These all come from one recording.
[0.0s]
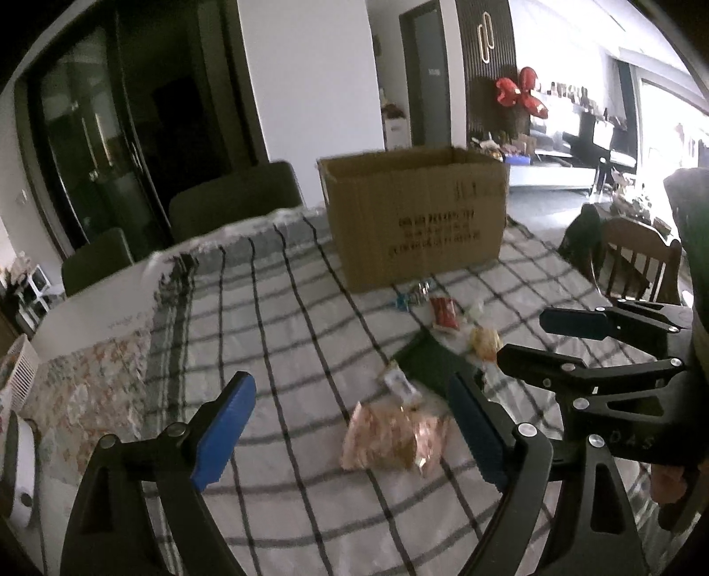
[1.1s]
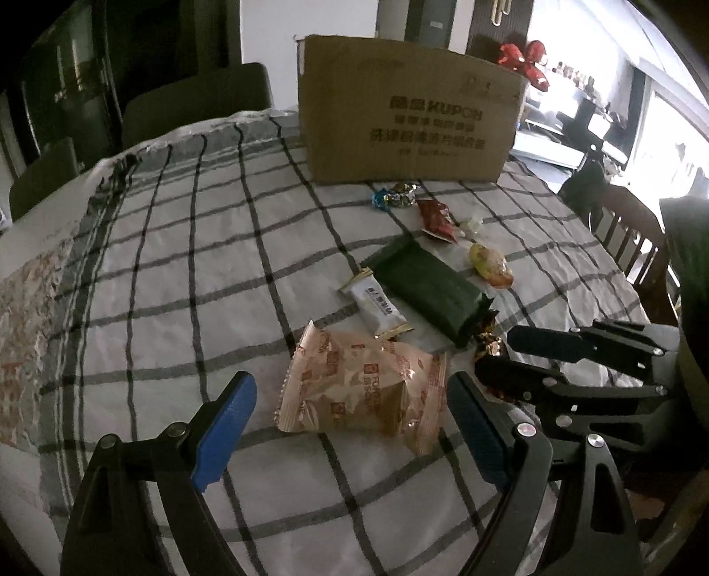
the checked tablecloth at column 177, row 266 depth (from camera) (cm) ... 18.8
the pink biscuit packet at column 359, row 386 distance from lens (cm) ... 11.7
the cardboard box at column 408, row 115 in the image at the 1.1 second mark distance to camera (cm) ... 20.0
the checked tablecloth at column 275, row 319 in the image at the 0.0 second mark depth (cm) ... 34.0
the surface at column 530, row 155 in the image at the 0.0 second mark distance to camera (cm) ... 187.1
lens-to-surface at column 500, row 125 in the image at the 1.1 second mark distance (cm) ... 21.5
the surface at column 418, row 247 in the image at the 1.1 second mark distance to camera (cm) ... 20.3
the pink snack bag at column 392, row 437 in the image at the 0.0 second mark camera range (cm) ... 18.7
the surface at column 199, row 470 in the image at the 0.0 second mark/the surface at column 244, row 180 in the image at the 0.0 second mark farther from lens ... surface at column 244, row 180 in the image at the 0.0 second mark
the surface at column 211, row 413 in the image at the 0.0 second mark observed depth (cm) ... 8.0
